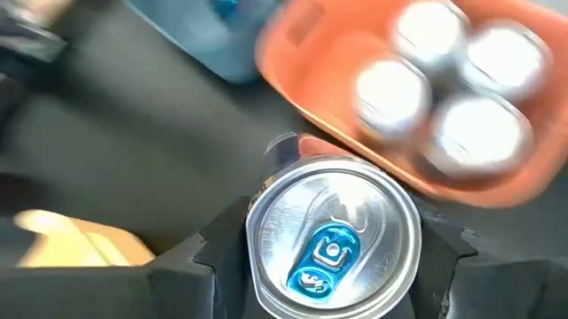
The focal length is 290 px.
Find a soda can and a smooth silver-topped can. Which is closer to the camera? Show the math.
Soda can: at (334, 236), depth ≈ 7.5 cm
Smooth silver-topped can: at (506, 58), depth ≈ 24.9 cm
Compare the depths: 7.5 < 24.9
Closer: soda can
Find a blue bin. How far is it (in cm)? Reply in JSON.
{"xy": [211, 27], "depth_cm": 34.6}
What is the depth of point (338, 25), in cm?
38.9
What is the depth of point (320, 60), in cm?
40.8
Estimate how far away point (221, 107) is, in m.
0.440
